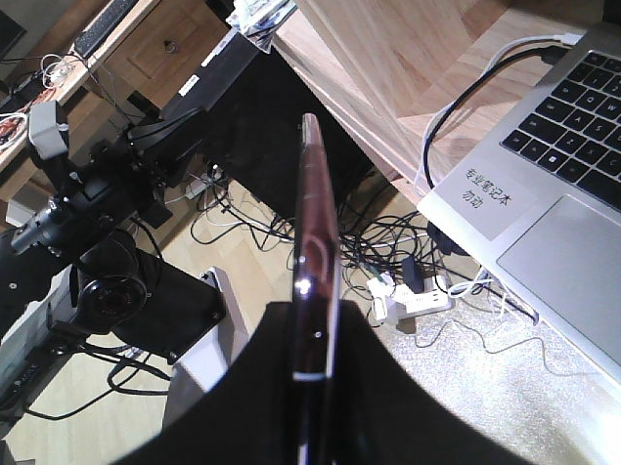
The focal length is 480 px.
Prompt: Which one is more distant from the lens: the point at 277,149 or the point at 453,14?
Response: The point at 277,149 is the farther one.

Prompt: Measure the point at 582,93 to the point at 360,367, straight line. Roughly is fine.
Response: Roughly 16 in.

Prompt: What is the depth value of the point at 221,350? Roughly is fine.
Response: It's roughly 21 in from the lens.

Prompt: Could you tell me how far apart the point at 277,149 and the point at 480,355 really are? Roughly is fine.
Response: The distance is about 31 in.

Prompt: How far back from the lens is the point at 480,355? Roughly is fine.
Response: Around 46 in.

